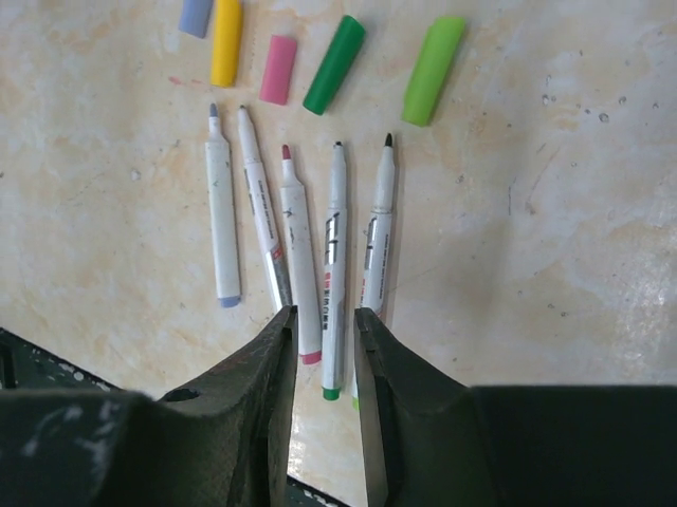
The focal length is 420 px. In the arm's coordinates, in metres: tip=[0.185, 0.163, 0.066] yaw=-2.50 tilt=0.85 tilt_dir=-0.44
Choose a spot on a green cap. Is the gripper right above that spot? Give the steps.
Green cap: at (442, 37)
Spot straight below the gripper: (385, 284)
Error right in the image ≈ 0.026 m
Error up in the image ≈ 0.104 m
Image right, in the arm's axes = (cos(yaw), sin(yaw)) = (cos(-2.50), sin(-2.50)) = (-0.801, -0.598)
Image up, in the arm's axes = (-sin(yaw), cos(yaw)) = (0.598, -0.801)
Move = error right × image right + error up × image up = 0.026 × (-0.801, -0.598) + 0.104 × (0.598, -0.801) = (0.041, -0.099) m
Target = tip + move = (0.185, 0.163) + (0.041, -0.099) = (0.226, 0.064) m
Length of the move = √(0.041² + (-0.099)²) = 0.107 m
Lined up (within 0.02 m)? 0.107 ≥ 0.02, so no
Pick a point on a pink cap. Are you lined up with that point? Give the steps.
Pink cap: at (282, 47)
Spot straight below the gripper: (385, 284)
Error right in the image ≈ -0.050 m
Error up in the image ≈ 0.112 m
Image right, in the arm's axes = (cos(yaw), sin(yaw)) = (cos(-2.50), sin(-2.50)) = (-0.801, -0.598)
Image up, in the arm's axes = (-sin(yaw), cos(yaw)) = (0.598, -0.801)
Move = error right × image right + error up × image up = -0.050 × (-0.801, -0.598) + 0.112 × (0.598, -0.801) = (0.107, -0.060) m
Target = tip + move = (0.185, 0.163) + (0.107, -0.060) = (0.292, 0.103) m
Length of the move = √(0.107² + (-0.060)²) = 0.123 m
Lined up (within 0.02 m)? 0.123 ≥ 0.02, so no
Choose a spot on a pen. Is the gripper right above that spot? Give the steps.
Pen: at (336, 211)
Spot straight below the gripper: (385, 284)
Error right in the image ≈ -0.021 m
Error up in the image ≈ 0.035 m
Image right, in the arm's axes = (cos(yaw), sin(yaw)) = (cos(-2.50), sin(-2.50)) = (-0.801, -0.598)
Image up, in the arm's axes = (-sin(yaw), cos(yaw)) = (0.598, -0.801)
Move = error right × image right + error up × image up = -0.021 × (-0.801, -0.598) + 0.035 × (0.598, -0.801) = (0.038, -0.015) m
Target = tip + move = (0.185, 0.163) + (0.038, -0.015) = (0.223, 0.148) m
Length of the move = √(0.038² + (-0.015)²) = 0.041 m
Lined up (within 0.02 m)? 0.041 ≥ 0.02, so no
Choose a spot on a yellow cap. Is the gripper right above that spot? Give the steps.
Yellow cap: at (224, 50)
Spot straight below the gripper: (385, 284)
Error right in the image ≈ -0.082 m
Error up in the image ≈ 0.114 m
Image right, in the arm's axes = (cos(yaw), sin(yaw)) = (cos(-2.50), sin(-2.50)) = (-0.801, -0.598)
Image up, in the arm's axes = (-sin(yaw), cos(yaw)) = (0.598, -0.801)
Move = error right × image right + error up × image up = -0.082 × (-0.801, -0.598) + 0.114 × (0.598, -0.801) = (0.134, -0.042) m
Target = tip + move = (0.185, 0.163) + (0.134, -0.042) = (0.319, 0.121) m
Length of the move = √(0.134² + (-0.042)²) = 0.140 m
Lined up (within 0.02 m)? 0.140 ≥ 0.02, so no
